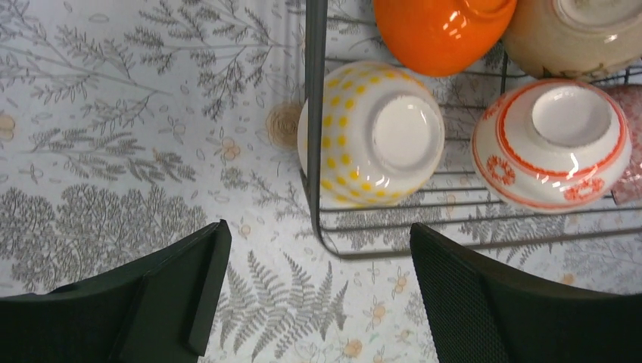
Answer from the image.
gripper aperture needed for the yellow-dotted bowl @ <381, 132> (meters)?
It's about 0.085 m across.
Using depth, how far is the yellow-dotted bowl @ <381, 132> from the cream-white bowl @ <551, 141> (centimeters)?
roughly 11.9 cm
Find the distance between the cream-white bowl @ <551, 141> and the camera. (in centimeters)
I'd say 22.1 cm.
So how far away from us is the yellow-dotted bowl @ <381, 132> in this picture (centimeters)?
Around 21.2 cm.
